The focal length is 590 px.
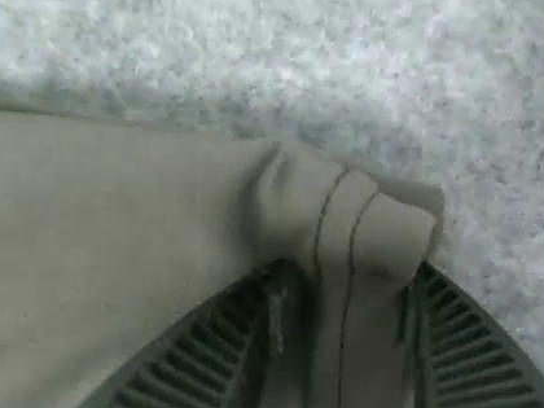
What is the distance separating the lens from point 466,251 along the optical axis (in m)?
0.136

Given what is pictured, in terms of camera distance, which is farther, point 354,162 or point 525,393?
point 354,162

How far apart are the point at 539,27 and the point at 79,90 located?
0.341 ft

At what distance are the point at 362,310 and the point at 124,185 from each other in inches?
2.25

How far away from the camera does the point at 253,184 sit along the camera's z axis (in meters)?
0.127

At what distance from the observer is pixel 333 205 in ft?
0.405

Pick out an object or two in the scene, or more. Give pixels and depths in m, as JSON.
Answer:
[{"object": "olive shirt", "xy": [83, 222], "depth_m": 0.129}]

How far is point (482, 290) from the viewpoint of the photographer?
13.7 cm

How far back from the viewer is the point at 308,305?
0.131m

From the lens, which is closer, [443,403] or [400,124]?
[443,403]

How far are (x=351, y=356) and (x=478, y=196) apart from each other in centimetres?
4.7

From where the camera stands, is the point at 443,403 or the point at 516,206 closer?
the point at 443,403

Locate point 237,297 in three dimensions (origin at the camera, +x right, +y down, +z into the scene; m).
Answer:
(-0.007, 0.019, 0.119)

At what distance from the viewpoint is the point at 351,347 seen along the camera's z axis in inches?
5.01

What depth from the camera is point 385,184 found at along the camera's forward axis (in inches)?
5.21

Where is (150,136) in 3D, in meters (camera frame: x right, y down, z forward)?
(-0.026, -0.014, 0.127)

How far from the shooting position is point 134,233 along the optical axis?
0.130 m

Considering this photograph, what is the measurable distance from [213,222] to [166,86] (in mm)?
31
